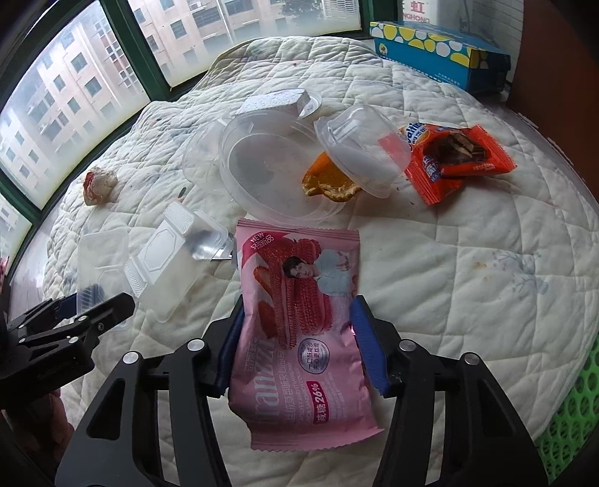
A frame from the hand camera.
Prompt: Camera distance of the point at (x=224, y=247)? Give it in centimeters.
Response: I'd estimate 16 centimeters.

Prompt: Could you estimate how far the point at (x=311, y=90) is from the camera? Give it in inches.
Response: Around 10 inches.

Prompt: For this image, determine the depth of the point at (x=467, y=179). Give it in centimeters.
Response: The depth is 15 centimeters.

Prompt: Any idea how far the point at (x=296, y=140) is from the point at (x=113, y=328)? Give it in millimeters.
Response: 232 millimeters or so.

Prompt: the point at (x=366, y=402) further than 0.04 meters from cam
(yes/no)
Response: yes

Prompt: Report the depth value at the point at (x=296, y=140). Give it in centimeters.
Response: 17 centimeters or so.

